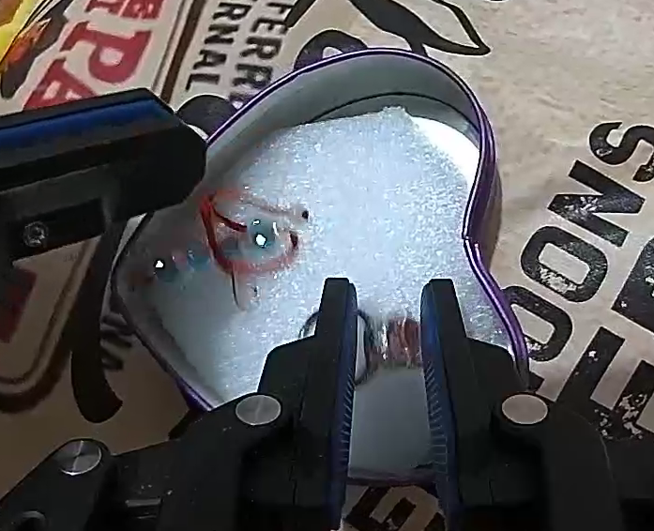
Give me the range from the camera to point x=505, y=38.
~17.8 centimetres

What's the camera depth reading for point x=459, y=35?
~17.5 centimetres

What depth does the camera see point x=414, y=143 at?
~14.0 centimetres

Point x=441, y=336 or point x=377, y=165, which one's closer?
point x=441, y=336

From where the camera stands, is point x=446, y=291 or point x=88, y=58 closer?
point x=446, y=291

